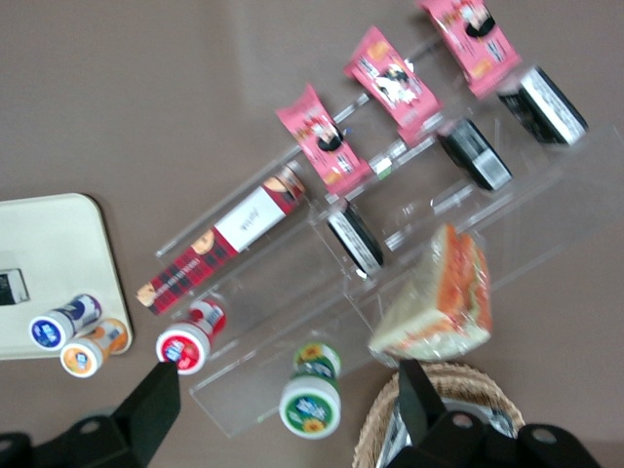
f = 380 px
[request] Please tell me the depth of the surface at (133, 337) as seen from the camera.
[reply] Approximately 0.616 m.
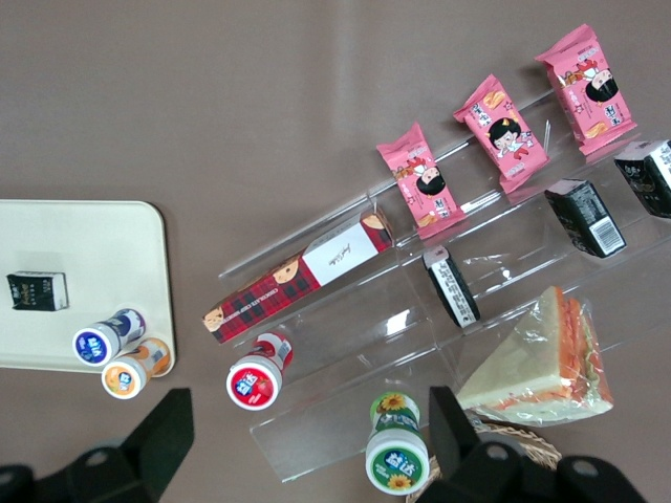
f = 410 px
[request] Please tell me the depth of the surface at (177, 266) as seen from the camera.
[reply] Approximately 0.583 m.
